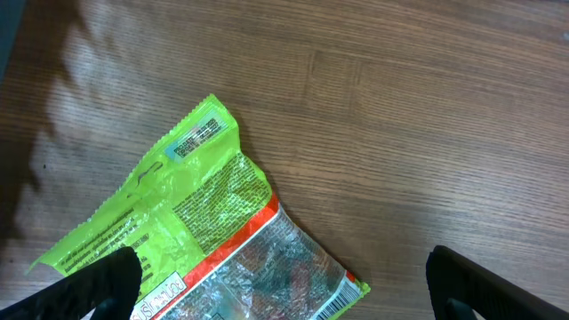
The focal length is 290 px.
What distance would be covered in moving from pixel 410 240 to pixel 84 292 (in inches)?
8.40

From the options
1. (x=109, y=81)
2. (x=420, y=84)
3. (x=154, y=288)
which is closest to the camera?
(x=154, y=288)

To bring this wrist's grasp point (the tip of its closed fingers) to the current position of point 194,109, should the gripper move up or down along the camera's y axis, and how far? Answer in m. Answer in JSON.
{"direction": "up", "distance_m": 0.067}

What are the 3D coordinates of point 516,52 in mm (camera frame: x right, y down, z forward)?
(192, -90, 237)

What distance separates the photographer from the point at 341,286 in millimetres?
193

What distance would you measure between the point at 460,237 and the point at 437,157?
6.7 centimetres

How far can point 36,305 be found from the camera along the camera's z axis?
0.060 meters

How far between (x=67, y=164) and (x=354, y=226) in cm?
20.6

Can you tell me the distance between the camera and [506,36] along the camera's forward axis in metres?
0.236

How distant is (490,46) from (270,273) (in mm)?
248

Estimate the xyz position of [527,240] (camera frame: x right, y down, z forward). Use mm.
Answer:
(201, 66, 236)

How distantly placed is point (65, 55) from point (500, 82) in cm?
32.8

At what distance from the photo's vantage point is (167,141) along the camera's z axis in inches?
7.09

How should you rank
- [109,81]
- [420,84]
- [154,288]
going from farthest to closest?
[420,84], [109,81], [154,288]

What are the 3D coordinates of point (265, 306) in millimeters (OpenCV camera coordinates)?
(-13, 92, 181)

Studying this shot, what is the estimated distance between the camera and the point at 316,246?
19.9cm

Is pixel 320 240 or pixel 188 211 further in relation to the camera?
pixel 320 240

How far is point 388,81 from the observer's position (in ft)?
0.728

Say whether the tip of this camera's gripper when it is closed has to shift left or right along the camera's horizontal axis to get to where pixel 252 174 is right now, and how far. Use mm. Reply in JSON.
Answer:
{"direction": "left", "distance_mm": 20}

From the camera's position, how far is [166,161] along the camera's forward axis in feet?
0.581

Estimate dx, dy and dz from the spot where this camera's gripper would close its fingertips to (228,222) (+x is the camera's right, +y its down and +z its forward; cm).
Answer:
(-3.5, 0.6, 9.0)

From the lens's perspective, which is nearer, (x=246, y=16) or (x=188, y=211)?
(x=188, y=211)

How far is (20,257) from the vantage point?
188mm

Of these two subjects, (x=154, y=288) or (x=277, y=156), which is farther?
(x=277, y=156)

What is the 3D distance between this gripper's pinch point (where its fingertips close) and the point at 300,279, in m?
0.104

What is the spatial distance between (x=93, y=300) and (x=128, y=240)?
113 millimetres

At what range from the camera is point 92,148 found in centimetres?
19.4
